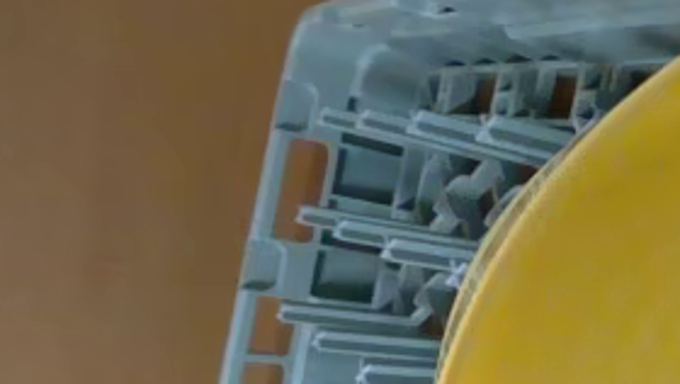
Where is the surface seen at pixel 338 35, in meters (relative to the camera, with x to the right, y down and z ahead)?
(0.001, -0.087, 0.451)

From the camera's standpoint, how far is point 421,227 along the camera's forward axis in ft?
1.453

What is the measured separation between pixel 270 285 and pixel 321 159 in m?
0.082

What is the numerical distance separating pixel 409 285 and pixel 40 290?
30.6 cm

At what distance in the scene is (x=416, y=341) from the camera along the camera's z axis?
1.447 ft

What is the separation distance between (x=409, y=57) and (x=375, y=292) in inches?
5.72

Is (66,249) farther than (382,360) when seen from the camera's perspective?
Yes

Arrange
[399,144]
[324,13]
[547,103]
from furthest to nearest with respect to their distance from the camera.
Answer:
[399,144], [324,13], [547,103]

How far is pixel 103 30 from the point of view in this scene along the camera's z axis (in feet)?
2.022

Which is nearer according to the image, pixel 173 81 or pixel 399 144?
pixel 399 144

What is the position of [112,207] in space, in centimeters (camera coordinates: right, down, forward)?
(-17.2, 1.3, 62.8)

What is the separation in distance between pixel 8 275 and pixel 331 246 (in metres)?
0.269

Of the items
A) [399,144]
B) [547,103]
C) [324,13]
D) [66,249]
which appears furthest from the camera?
[66,249]

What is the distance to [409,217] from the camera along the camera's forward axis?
47.8 centimetres

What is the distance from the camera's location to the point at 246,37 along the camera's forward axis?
2.148 feet

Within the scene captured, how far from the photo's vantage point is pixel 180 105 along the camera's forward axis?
64.0cm

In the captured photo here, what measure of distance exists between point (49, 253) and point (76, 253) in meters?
0.018

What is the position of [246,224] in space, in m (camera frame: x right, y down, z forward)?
(-0.075, 0.028, 0.665)

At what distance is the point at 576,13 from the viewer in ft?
0.931

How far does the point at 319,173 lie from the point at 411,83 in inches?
3.09

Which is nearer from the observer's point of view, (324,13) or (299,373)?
(324,13)

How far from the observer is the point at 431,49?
433mm

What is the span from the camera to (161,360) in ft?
2.130
